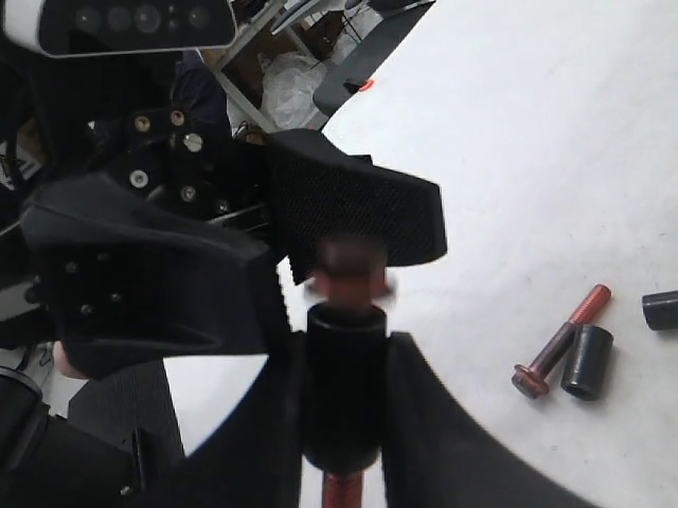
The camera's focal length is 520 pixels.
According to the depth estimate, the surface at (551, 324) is 304 millimetres from the camera.
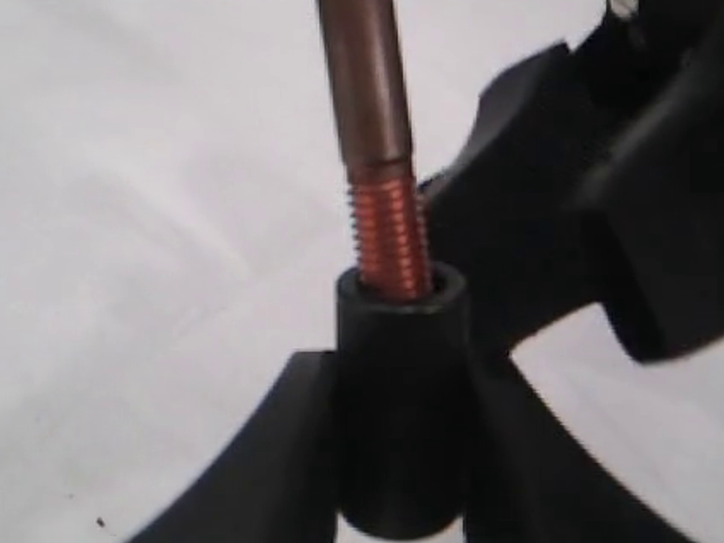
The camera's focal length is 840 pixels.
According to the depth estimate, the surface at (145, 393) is 337 millimetres from the camera.
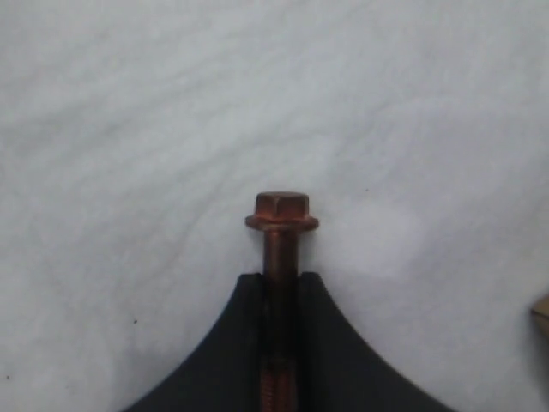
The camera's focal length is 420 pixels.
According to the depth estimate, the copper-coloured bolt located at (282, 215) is 110 millimetres from the camera.
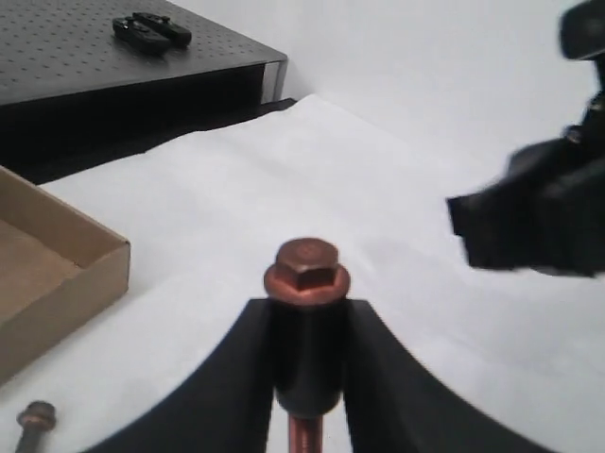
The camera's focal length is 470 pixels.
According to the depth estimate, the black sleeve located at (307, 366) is 104 millimetres from the camera.
